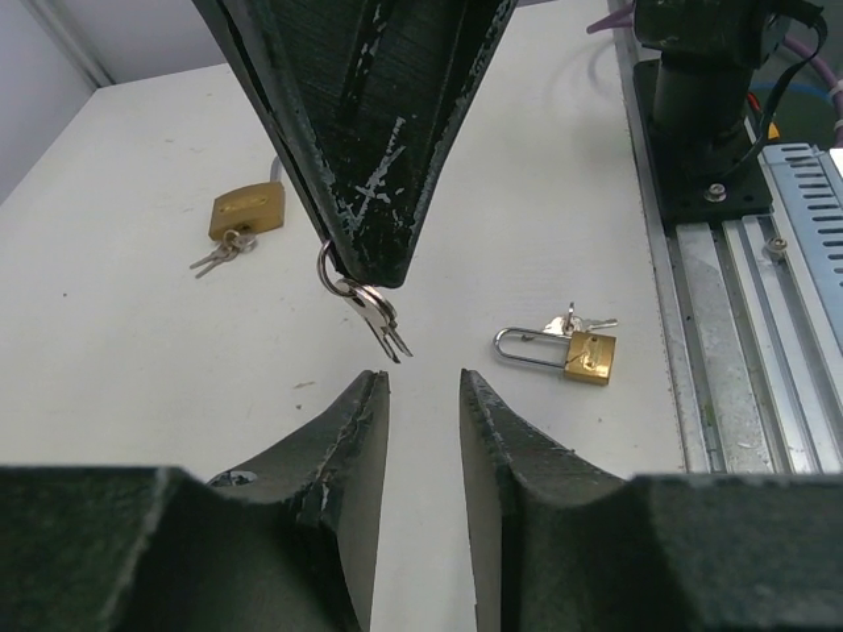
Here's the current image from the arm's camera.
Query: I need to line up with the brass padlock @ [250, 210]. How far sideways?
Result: left by 15.6 cm
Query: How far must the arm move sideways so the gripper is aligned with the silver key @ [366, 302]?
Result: left by 1.3 cm
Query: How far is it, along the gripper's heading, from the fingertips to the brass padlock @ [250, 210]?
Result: 28.5 cm
